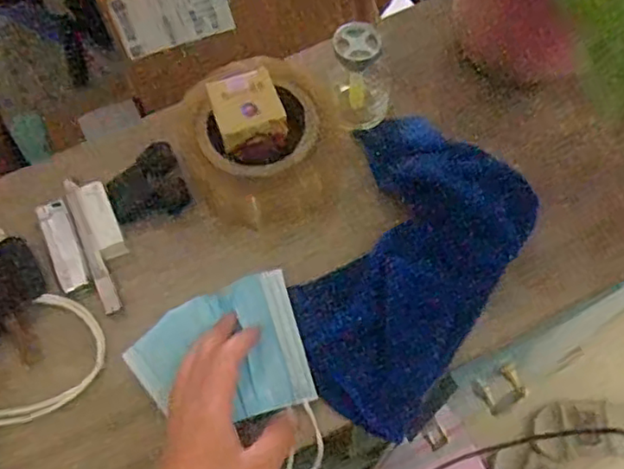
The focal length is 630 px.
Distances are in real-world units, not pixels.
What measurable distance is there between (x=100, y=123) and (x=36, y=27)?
200 mm

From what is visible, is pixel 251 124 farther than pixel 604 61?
No

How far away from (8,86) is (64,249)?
2.234 feet

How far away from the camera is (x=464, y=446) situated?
1301mm

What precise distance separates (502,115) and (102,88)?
2.563 ft

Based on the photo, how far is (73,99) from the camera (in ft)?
3.634

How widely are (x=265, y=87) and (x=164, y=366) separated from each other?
210mm

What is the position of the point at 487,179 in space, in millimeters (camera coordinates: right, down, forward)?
(130, -41, 466)

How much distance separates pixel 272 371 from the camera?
17.18 inches

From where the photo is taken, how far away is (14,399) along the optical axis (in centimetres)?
44.7

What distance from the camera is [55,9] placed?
1.061 metres

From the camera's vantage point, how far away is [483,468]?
1.293 m

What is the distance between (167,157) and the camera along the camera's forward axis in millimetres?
498

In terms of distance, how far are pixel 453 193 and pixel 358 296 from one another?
0.104 m

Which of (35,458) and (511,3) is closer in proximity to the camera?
(35,458)

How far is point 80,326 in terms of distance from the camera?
46.0 centimetres

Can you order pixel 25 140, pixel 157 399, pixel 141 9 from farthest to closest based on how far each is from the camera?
pixel 25 140 > pixel 141 9 > pixel 157 399

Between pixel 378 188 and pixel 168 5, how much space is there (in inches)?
14.64

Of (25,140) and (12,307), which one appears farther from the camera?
(25,140)

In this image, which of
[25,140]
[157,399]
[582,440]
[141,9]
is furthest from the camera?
[582,440]

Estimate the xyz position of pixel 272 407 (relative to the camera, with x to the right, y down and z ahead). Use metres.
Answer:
(-0.027, 0.118, 0.430)

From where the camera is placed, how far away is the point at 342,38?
1.547 feet

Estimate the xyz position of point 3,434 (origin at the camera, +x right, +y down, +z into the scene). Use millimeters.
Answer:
(-209, 136, 428)
